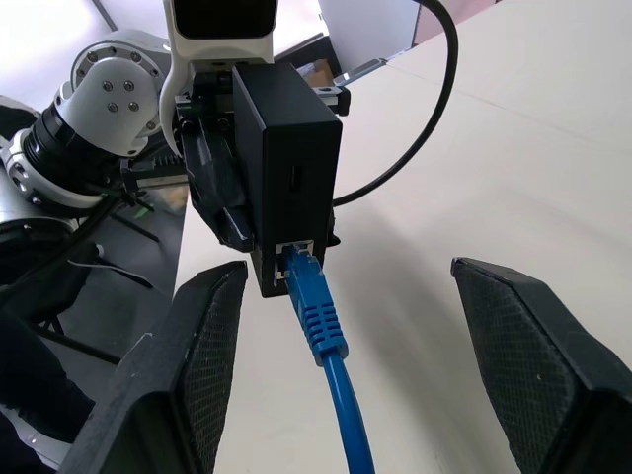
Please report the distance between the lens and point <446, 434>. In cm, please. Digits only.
18.1
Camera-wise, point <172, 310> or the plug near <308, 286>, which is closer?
point <172, 310>
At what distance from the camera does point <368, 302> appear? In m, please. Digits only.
0.262
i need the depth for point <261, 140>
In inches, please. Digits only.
3.8
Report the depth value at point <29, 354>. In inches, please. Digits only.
34.2
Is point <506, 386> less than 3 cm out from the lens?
No
